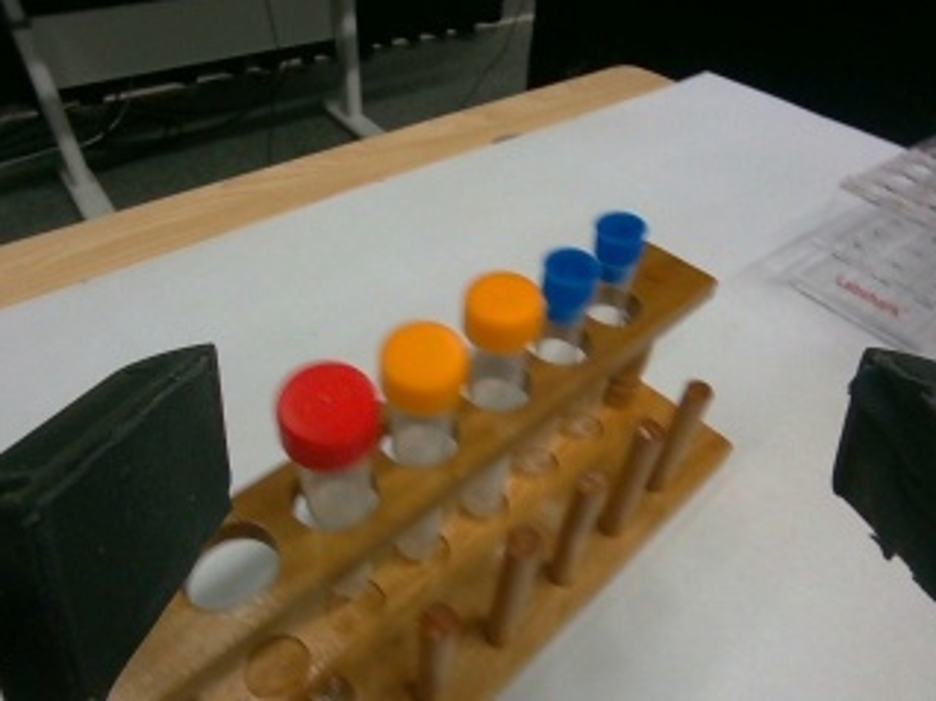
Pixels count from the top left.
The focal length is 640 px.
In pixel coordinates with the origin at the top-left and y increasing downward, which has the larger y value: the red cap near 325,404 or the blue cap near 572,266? The red cap.
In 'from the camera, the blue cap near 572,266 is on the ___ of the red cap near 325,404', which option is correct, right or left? Right.
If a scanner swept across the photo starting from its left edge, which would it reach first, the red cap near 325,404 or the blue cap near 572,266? The red cap.
